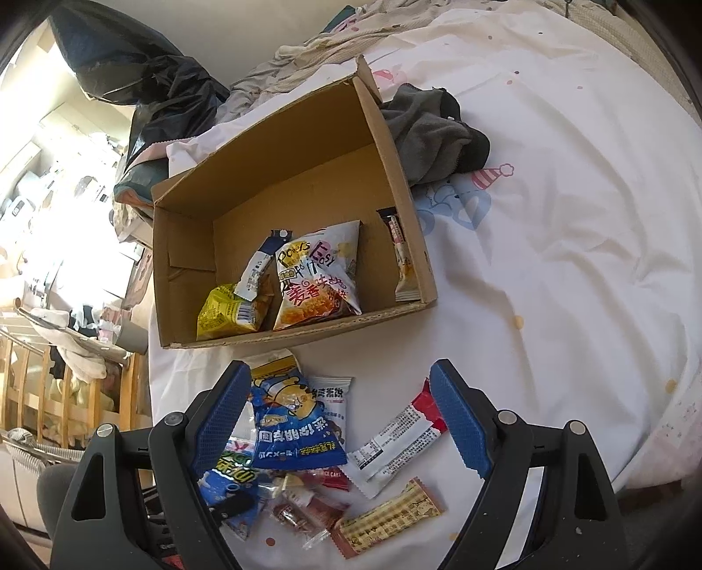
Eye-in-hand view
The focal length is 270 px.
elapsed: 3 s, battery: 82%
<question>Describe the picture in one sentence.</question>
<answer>An open cardboard box with a few packaged snacks inside sits on a white sheet, with more snack packets lying in front of it between two gripper jaws.</answer>
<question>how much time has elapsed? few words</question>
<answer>3 s</answer>
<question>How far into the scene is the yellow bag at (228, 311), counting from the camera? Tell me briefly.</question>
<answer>0.26m.</answer>
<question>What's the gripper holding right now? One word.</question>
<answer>Nothing</answer>
